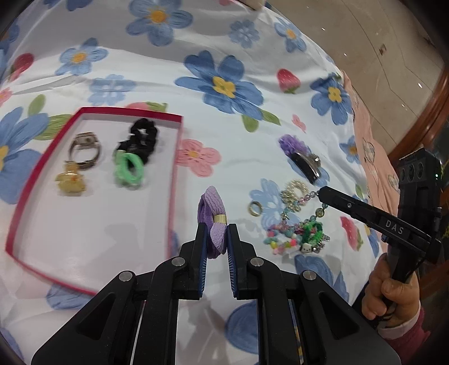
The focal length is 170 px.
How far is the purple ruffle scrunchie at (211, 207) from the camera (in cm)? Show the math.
Physical size ≈ 5.3 cm
Opposite edges: (208, 187), (216, 257)
Size in pixels = √((216 - 208)² + (257 - 187)²) = 70 px
Distance from the camera = focal length × physical size / size in pixels = 170 × 5.3 / 70 = 12.9 cm
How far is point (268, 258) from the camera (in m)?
0.21
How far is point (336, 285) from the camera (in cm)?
20.2
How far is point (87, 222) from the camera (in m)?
0.16
